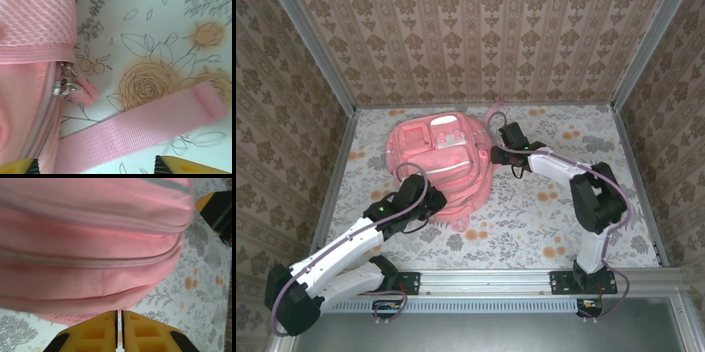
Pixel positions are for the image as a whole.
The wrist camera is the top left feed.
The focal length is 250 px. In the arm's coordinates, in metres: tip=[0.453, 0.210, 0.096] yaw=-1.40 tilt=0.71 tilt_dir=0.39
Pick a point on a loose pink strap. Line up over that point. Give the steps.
Loose pink strap: at (144, 125)
Where the gripper would land: (118, 154)
Error right in the picture ≈ 0.019 m
Error up in the picture ≈ 0.019 m
Picture right, in the arm's axes = (cos(yaw), sin(yaw)) = (cos(-1.40), sin(-1.40)) = (0.170, -0.985)
Picture up, in the arm's axes = (-sin(yaw), cos(yaw)) = (0.985, 0.170)
Move = error right * picture right + error up * picture up = 0.019 * (0.170, -0.985) + 0.019 * (0.985, 0.170) = (0.022, -0.015) m
Goal = tip + move = (0.453, 0.210) + (0.022, -0.015) = (0.475, 0.195) m
Distance to move = sqrt(0.022^2 + (-0.015)^2) = 0.027 m
Lined up before moving (within 0.02 m)? 0.027 >= 0.02, so no
